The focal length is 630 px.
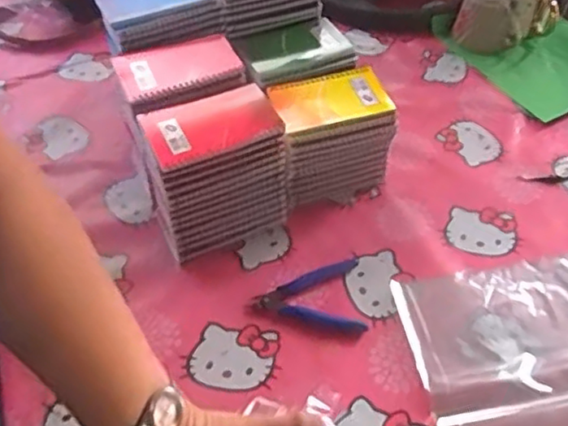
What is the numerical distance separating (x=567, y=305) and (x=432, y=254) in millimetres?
151

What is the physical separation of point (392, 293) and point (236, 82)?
0.290 metres

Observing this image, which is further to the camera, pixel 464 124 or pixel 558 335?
pixel 464 124

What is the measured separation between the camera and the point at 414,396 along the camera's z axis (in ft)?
2.015

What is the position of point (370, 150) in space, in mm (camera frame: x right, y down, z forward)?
(102, -74, 730)

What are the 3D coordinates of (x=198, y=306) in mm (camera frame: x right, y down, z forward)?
(-87, 94, 685)

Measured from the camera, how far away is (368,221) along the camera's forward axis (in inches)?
29.45

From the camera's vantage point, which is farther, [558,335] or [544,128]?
[544,128]

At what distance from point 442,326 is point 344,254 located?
134 mm

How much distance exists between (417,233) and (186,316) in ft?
0.898

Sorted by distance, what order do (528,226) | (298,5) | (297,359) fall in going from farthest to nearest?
(298,5) > (528,226) > (297,359)

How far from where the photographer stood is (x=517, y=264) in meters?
0.697

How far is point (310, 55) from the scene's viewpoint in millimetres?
795

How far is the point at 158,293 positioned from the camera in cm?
69.1

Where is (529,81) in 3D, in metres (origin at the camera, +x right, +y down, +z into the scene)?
(0.362, -0.193, 0.890)

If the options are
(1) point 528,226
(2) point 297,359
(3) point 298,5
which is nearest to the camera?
(2) point 297,359

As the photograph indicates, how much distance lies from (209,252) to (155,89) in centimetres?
19.0

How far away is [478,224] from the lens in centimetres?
74.2

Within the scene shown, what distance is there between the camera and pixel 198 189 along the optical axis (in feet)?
2.177

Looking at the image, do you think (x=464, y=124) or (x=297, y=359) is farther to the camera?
(x=464, y=124)

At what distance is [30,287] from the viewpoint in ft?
1.372

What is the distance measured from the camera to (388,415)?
23.97 inches

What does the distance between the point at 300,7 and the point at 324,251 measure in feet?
1.069
